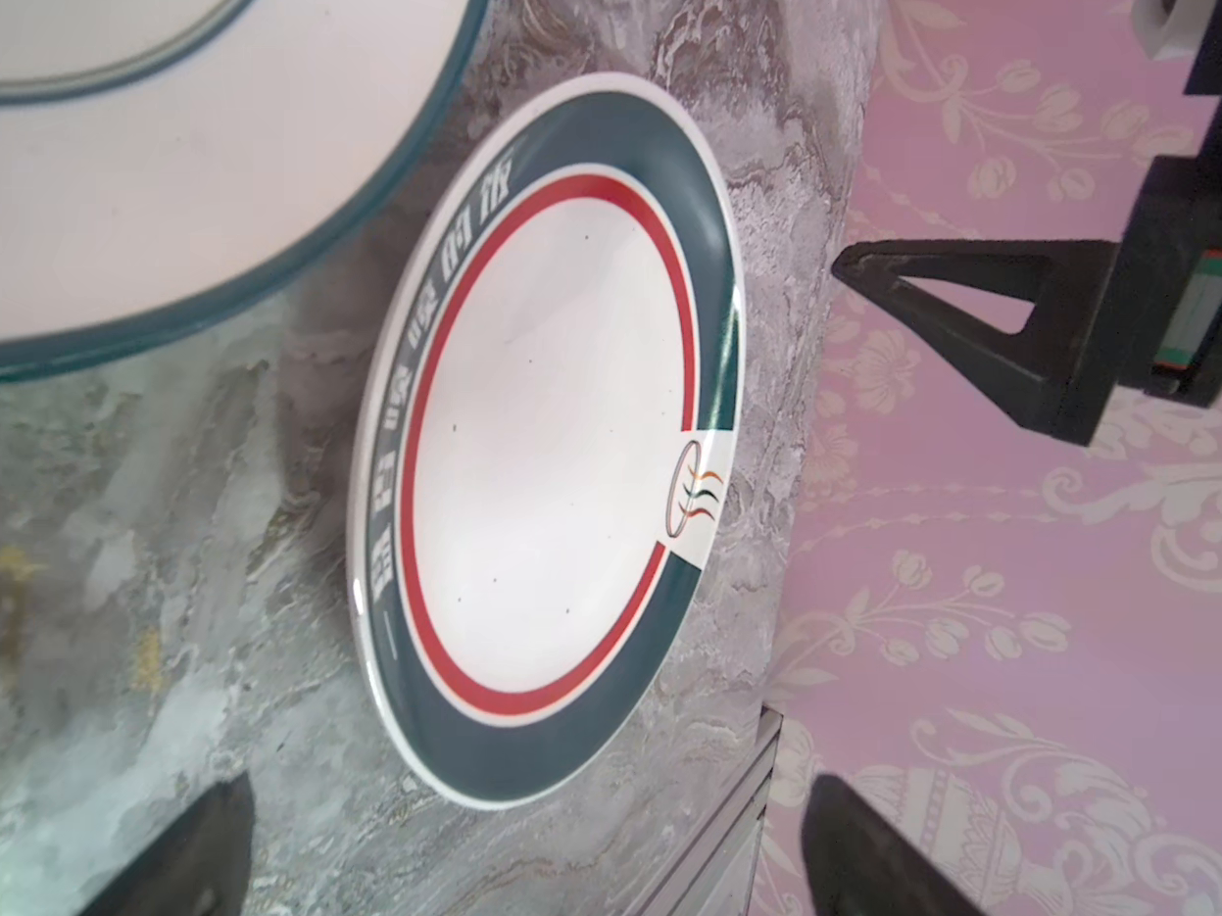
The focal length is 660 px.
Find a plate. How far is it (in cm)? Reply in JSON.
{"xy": [545, 449], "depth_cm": 19.1}
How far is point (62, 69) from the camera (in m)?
0.084
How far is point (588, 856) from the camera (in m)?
0.265
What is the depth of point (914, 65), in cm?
42.2
